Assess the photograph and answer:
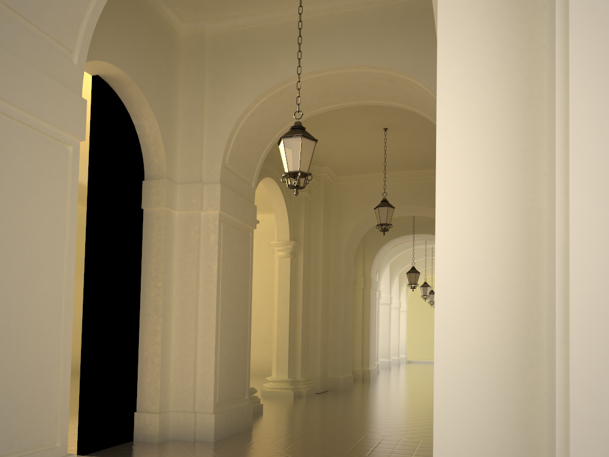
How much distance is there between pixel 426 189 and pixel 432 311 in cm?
2680

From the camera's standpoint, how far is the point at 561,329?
91.7 inches

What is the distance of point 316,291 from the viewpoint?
51.0 ft

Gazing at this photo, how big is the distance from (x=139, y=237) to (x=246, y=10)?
12.6 ft

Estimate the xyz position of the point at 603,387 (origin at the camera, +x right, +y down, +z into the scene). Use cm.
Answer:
(127, 67, 220)

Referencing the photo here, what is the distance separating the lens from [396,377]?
71.9ft

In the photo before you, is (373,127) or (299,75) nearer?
(299,75)

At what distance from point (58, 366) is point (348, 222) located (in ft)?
40.7

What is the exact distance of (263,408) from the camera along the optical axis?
37.8 ft

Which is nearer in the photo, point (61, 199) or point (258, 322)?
point (61, 199)

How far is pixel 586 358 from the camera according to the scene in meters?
2.24

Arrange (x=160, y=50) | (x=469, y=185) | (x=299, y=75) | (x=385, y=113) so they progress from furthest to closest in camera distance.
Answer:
(x=385, y=113) → (x=160, y=50) → (x=299, y=75) → (x=469, y=185)

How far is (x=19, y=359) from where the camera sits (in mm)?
4565

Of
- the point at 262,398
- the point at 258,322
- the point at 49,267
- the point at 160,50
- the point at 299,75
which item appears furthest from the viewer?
the point at 258,322

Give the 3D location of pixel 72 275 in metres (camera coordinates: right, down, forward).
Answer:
(-2.31, 0.47, 5.29)

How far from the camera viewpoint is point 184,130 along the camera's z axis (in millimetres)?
8832

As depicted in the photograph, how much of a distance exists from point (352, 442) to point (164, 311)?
356 cm

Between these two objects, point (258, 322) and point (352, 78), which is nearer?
point (352, 78)

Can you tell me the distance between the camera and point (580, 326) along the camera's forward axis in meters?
2.28

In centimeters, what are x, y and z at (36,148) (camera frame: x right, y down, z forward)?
(-244, -72, 502)

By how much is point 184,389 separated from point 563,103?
22.7ft

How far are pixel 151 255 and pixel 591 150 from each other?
688 centimetres

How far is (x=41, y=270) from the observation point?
4.91 metres
